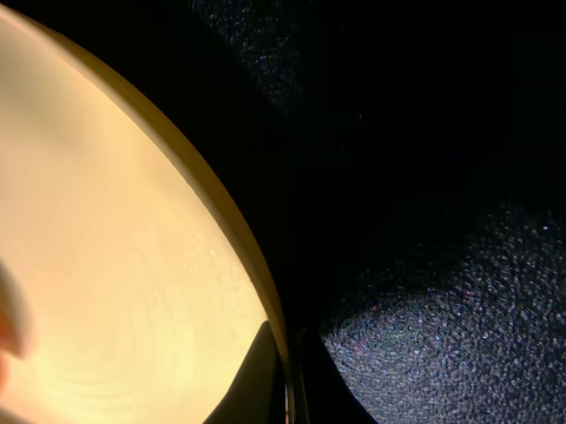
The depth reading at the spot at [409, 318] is 9.1 centimetres.
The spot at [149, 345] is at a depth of 11.1 centimetres.
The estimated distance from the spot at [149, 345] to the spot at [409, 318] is 7.3 centimetres.
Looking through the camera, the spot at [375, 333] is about 9.6 centimetres away.
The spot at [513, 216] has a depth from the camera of 7.6 centimetres.
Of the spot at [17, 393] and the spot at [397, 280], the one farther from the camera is the spot at [17, 393].
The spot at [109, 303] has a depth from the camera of 10.9 centimetres.
